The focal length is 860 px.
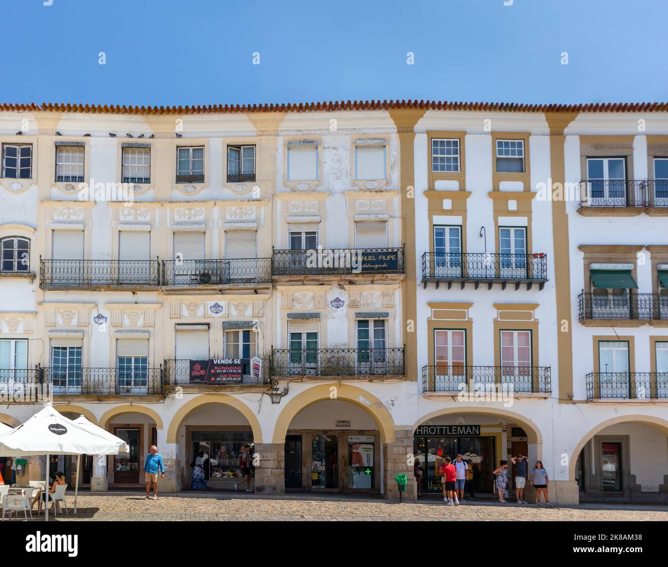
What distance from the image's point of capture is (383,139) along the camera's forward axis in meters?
27.5

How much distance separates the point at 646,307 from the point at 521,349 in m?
4.12

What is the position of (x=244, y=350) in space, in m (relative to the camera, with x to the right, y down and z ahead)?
(-2.84, 2.11, 27.25)

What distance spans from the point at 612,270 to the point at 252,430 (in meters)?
12.6

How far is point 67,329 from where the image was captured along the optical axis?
88.8 ft

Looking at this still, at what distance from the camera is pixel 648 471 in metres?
28.1

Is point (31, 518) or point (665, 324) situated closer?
point (31, 518)

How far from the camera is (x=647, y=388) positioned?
2658 cm

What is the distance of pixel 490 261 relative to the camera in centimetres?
2703

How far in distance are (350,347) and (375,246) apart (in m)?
3.32

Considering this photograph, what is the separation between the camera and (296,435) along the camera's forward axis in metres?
28.9

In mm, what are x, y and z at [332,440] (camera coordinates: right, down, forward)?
(-61, 5272, 28969)

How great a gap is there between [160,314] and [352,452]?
7.90 meters

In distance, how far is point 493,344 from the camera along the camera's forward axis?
26797 millimetres

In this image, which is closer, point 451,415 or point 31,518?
point 31,518

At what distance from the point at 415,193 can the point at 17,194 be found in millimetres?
12696

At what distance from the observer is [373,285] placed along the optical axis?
2684 cm

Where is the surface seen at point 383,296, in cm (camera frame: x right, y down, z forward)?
(154, 39, 2691)

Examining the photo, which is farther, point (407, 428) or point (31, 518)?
point (407, 428)

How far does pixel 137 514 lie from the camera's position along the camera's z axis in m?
20.8

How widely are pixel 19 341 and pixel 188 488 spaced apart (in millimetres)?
7130
